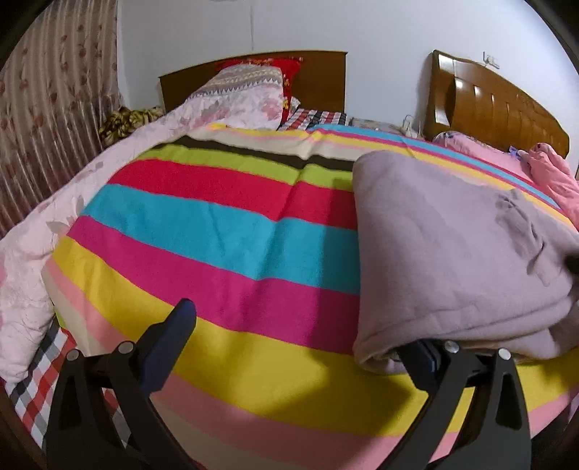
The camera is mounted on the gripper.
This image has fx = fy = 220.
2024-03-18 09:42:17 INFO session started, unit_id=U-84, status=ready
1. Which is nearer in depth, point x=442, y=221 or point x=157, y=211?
Point x=442, y=221
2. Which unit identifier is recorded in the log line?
U-84
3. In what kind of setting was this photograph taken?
It was taken in a bedroom.
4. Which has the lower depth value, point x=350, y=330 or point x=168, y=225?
Point x=350, y=330
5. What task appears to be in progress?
The gripper appears to be handling or folding a piece of fabric.
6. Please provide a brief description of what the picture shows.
Black gripper fingers are positioned near a greyish-mauve piece of fabric lying on a brightly striped cover, with wooden headboards and a patterned curtain in the background.
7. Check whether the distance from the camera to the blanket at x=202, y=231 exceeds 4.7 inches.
Yes
